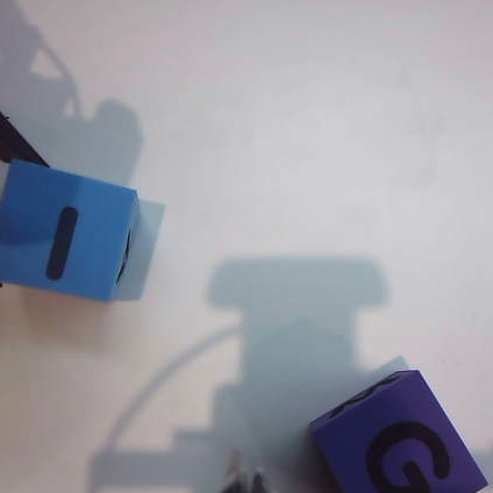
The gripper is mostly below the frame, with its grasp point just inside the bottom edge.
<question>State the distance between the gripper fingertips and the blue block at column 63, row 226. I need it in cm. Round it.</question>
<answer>16 cm</answer>
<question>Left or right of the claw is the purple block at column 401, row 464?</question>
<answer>right</answer>
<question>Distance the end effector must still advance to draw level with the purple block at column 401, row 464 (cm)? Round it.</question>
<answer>8 cm</answer>
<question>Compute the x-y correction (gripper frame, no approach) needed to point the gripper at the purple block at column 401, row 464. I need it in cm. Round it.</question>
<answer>5 cm to the right, 9 cm down</answer>
